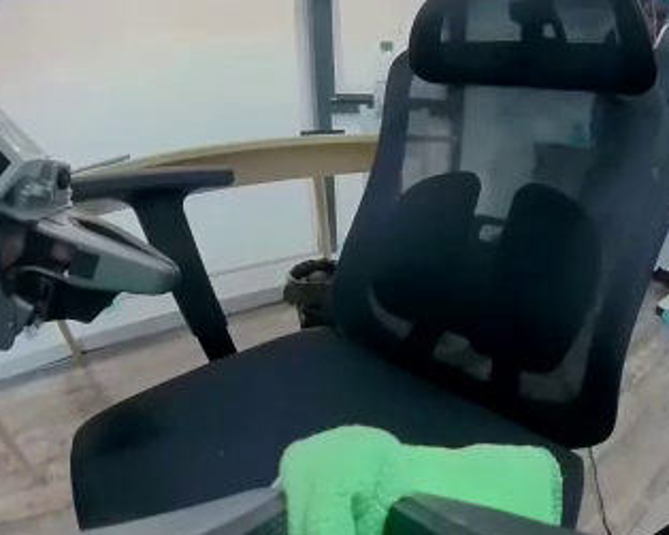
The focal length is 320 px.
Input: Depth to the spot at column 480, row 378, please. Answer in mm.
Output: 402 mm
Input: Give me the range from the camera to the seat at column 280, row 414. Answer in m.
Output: 0.359 m
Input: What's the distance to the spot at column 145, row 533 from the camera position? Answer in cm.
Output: 5.4 cm
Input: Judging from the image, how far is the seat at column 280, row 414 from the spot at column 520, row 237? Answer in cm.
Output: 38.4 cm
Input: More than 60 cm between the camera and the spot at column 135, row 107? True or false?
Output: true
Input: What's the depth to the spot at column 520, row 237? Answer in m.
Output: 0.392 m
